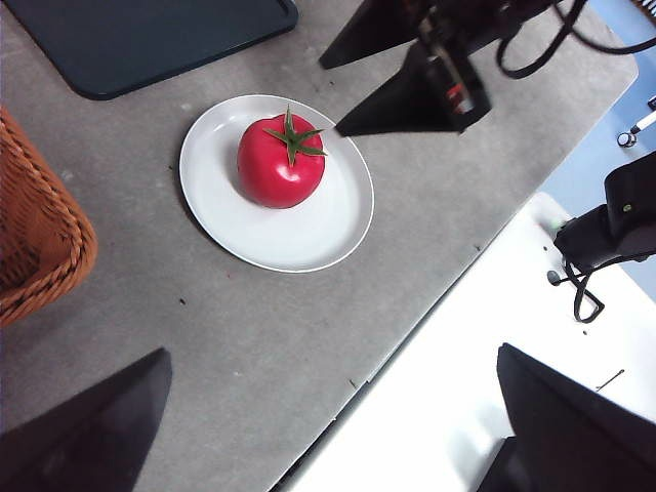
Operator: Sighting down the gripper, is the plate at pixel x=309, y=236 within 3 cm of that line? (yes/no)
Robot: no
Operator: Tell me the sideways offset of the wicker basket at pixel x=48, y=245 relative to the end effector. In centimetres, please. Round it. Use signs: + is right.
Robot: -20
Operator: Should the end effector go left or right so it's aligned with the tomato?
Robot: left
